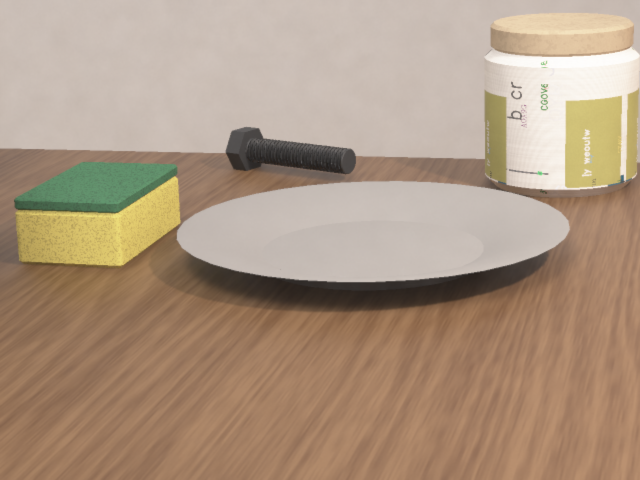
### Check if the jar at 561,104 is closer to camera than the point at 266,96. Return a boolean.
true

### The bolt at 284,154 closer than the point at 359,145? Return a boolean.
true

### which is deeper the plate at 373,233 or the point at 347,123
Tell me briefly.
The point at 347,123 is further.

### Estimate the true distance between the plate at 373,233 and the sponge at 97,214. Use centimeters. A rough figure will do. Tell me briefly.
14 centimetres

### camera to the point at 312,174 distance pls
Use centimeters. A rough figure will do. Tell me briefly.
Estimated at 97 centimetres.

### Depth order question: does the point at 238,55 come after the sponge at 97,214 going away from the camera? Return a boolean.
true

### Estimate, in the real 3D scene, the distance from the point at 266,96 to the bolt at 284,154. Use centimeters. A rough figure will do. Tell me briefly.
They're about 256 centimetres apart.

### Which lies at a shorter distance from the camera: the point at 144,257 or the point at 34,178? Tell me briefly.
The point at 144,257 is closest.

